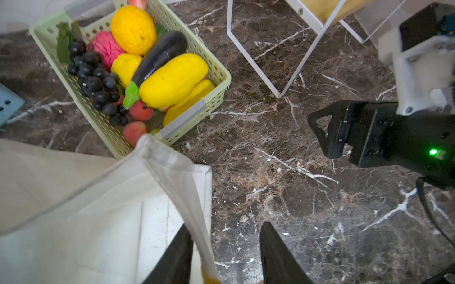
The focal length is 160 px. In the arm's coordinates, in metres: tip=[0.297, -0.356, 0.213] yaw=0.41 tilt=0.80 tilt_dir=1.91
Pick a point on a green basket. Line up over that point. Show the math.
Green basket: at (43, 31)
Going straight down, the gripper lands at: (216, 212)
Gap right in the picture: about -0.306 m
Gap up in the picture: about 0.282 m
Picture right, in the arm's axes = (cos(yaw), sin(yaw)) = (cos(0.41), sin(0.41)) = (0.917, 0.399)
Picture up, in the arm's axes = (-sin(yaw), cos(yaw)) = (-0.399, 0.917)
Move = gap right * picture right + gap up * picture up = -0.306 * (0.917, 0.399) + 0.282 * (-0.399, 0.917) = (-0.393, 0.136) m
New position = tip + move = (0.297, -0.356) + (-0.393, 0.136) = (-0.096, -0.220) m
Distance to move = sqrt((-0.393)^2 + 0.136^2) = 0.416 m
Already lined up (within 0.02 m)? 0.416 >= 0.02, so no
